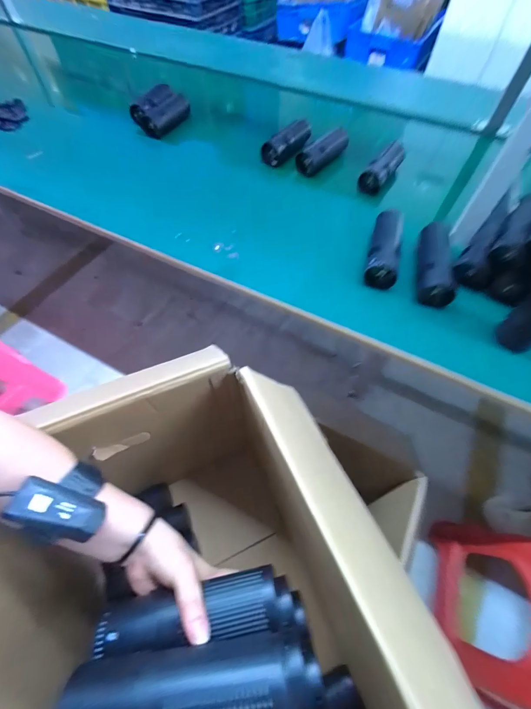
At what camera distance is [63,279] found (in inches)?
64.09

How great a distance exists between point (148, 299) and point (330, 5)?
6.517ft

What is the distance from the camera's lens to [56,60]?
4.827ft

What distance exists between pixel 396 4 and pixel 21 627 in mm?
2690

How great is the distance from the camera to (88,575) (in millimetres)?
532

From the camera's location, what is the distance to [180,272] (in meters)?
1.45

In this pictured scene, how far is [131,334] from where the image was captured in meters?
1.43

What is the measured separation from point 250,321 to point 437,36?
199.7 centimetres

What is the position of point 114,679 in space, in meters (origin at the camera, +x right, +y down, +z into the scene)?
(-0.114, 0.246, 0.228)

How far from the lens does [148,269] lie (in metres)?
1.44

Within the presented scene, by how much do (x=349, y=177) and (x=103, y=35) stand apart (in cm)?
126.4

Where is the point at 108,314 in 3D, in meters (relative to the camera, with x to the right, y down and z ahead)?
(-0.752, -0.190, 1.442)

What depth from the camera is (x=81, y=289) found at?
1.53 metres

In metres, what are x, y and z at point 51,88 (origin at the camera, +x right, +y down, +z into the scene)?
(-1.177, -1.461, 1.653)

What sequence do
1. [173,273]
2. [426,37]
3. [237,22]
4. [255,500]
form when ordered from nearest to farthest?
[255,500]
[173,273]
[426,37]
[237,22]

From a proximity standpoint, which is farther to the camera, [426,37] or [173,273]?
[426,37]

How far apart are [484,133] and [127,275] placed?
147.2 centimetres

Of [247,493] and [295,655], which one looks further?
[247,493]

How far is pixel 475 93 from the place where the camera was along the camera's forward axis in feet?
4.36

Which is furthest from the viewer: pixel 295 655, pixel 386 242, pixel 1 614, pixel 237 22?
pixel 237 22

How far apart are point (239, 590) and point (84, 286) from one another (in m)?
1.64

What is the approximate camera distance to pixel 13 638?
36.3 centimetres

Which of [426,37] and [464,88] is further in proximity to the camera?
[426,37]
